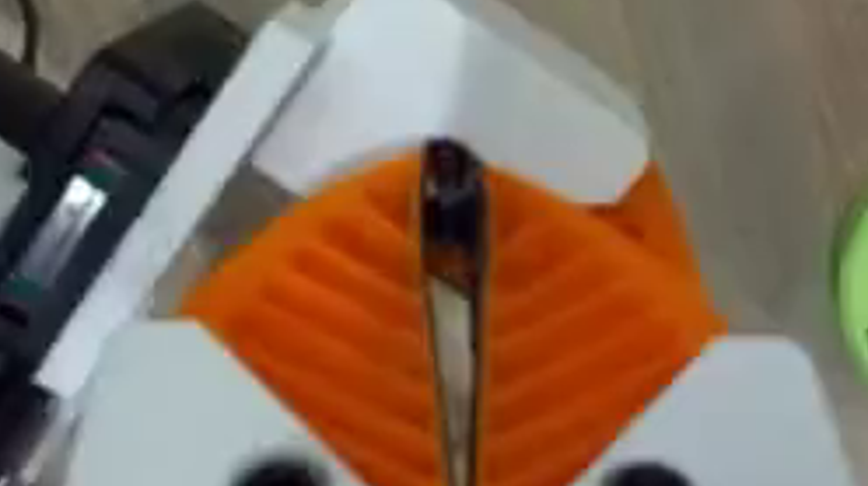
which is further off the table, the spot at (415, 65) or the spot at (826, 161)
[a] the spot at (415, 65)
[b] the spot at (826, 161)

[a] the spot at (415, 65)

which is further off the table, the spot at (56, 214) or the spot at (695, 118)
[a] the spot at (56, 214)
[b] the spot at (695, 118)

[a] the spot at (56, 214)

